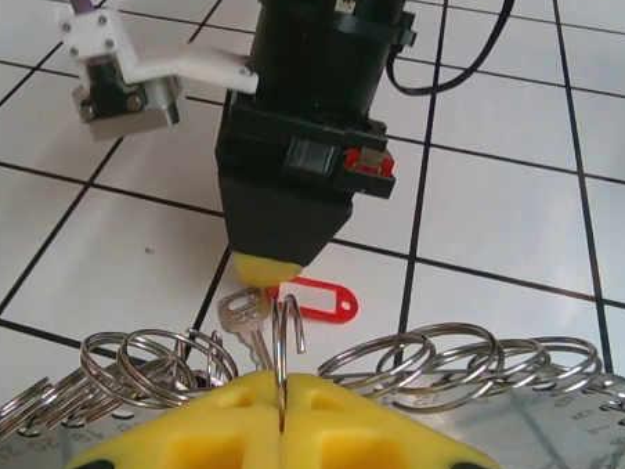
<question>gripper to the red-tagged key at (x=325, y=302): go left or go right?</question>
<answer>Right</answer>
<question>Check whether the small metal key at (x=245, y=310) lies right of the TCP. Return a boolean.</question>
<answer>False</answer>
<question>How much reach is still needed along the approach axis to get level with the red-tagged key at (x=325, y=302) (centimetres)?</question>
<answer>16.5 centimetres</answer>
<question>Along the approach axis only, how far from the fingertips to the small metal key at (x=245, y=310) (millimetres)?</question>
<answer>158 millimetres</answer>
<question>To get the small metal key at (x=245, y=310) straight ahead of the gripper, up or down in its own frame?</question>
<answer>Down</answer>
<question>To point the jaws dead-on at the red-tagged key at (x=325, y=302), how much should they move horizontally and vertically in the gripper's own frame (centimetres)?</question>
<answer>Right by 2.4 centimetres and down by 10.2 centimetres</answer>
